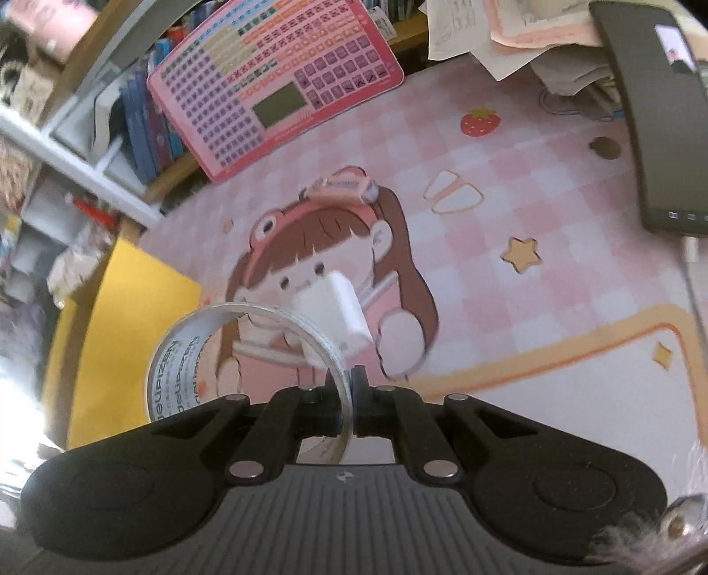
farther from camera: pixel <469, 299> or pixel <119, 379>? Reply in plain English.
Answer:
Checking pixel <469, 299> against pixel <119, 379>, the farther from the camera turns out to be pixel <119, 379>.
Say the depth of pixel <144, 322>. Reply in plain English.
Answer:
The distance between the lens and pixel <144, 322> is 11.1 in.
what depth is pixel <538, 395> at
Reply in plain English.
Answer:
The distance from the camera to pixel <538, 395> is 5.9 in.
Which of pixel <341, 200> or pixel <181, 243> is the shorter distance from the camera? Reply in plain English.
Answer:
Of pixel <341, 200> and pixel <181, 243>, the shallower in depth is pixel <341, 200>.
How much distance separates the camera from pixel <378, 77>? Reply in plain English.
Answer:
The camera depth at pixel <378, 77> is 12.8 in.
